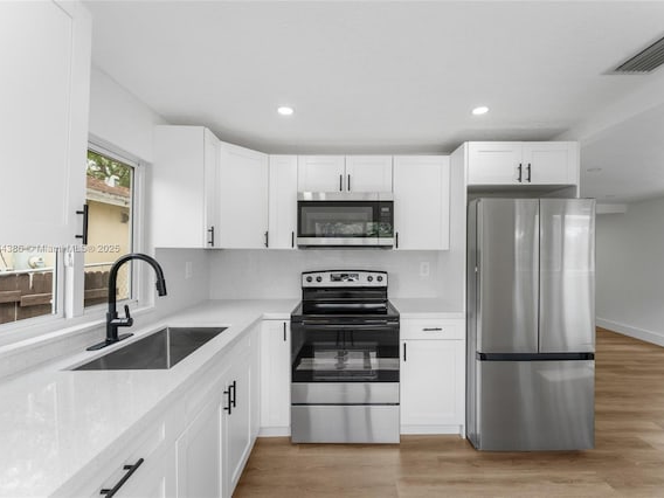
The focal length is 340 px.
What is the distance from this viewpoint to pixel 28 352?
1396 millimetres

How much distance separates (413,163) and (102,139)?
2155 millimetres

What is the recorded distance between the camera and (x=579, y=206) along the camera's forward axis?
219 centimetres

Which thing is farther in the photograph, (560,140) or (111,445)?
(560,140)

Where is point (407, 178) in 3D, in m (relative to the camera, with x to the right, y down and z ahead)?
(0.64, -0.60, 2.81)

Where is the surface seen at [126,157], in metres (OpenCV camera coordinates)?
(-1.30, -0.58, 2.19)

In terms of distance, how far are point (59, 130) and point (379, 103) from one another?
5.45 feet

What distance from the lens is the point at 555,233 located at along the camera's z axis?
7.22ft

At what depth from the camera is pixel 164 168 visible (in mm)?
2392

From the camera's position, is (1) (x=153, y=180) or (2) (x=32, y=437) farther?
(1) (x=153, y=180)

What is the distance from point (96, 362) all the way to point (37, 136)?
0.99 m

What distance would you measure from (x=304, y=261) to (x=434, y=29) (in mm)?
2160

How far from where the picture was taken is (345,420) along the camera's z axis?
2377mm

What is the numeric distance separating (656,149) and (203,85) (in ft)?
12.0

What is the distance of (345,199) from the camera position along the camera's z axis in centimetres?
269

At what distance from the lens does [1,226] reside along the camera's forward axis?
928mm

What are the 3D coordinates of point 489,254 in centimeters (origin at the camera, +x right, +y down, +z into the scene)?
(107, 4, 224)

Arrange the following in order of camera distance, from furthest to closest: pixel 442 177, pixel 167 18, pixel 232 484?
pixel 442 177 > pixel 232 484 > pixel 167 18

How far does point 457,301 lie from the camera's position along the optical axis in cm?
258

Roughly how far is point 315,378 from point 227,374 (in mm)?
808

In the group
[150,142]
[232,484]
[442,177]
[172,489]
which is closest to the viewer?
[172,489]

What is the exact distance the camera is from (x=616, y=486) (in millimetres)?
1955

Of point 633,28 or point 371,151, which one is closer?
point 633,28
